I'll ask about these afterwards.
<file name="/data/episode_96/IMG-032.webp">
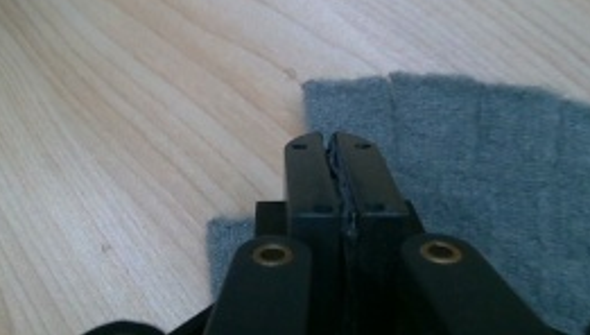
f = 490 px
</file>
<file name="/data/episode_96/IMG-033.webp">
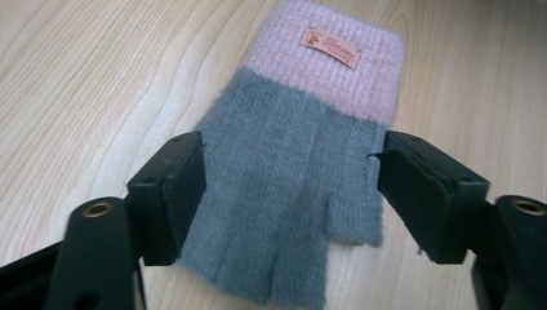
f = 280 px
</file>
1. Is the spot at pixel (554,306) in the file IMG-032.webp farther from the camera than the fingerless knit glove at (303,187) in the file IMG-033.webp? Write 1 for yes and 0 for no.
0
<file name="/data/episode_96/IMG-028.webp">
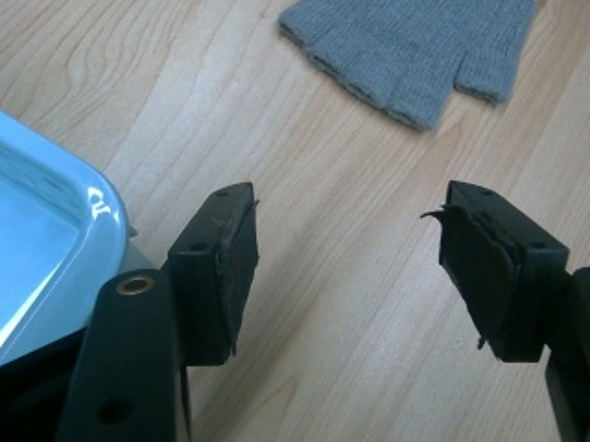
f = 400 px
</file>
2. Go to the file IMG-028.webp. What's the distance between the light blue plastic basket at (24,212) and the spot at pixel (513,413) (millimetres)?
About 213 mm
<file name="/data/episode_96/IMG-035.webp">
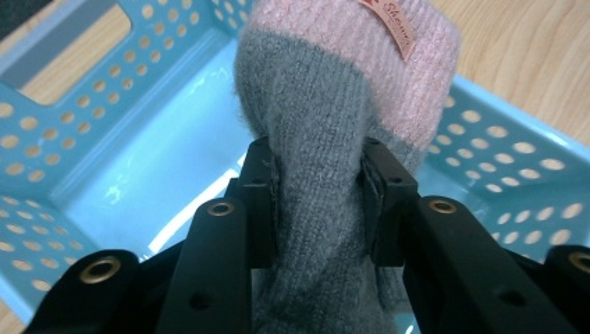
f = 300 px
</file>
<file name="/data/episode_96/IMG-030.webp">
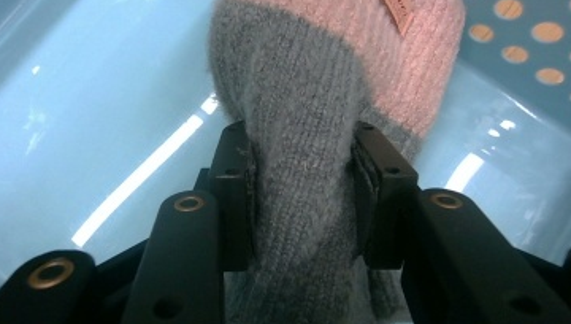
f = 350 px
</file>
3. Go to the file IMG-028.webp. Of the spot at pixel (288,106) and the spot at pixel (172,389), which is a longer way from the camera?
The spot at pixel (288,106)
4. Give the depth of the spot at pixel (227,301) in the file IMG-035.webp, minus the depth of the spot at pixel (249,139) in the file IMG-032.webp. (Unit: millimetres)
-97 mm
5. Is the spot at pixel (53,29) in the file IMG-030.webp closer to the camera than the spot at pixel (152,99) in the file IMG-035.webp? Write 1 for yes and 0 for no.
1
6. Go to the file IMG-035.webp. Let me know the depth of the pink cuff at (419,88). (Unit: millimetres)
About 100 mm
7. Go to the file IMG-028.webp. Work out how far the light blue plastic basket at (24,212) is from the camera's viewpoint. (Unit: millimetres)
About 162 mm
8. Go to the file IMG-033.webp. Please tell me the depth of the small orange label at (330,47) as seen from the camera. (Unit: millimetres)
About 144 mm
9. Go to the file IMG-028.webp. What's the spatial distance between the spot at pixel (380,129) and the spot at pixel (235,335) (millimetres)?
About 136 mm
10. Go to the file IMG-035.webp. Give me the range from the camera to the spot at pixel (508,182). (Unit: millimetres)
About 182 mm
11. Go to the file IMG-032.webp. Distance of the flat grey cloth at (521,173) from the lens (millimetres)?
About 120 mm
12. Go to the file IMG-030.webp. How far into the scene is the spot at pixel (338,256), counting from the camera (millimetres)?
About 87 mm
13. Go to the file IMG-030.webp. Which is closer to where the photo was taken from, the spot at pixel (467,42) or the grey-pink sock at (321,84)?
The grey-pink sock at (321,84)
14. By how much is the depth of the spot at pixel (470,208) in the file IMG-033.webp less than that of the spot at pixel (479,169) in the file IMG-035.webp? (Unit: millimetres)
120 mm
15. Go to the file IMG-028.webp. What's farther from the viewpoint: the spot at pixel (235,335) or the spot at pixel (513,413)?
The spot at pixel (513,413)
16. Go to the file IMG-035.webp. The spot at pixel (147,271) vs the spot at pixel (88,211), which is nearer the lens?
The spot at pixel (147,271)
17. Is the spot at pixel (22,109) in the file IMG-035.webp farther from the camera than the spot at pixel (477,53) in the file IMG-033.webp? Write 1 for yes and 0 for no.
0
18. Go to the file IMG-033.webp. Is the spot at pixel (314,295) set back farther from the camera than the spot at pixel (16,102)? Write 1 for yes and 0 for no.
0
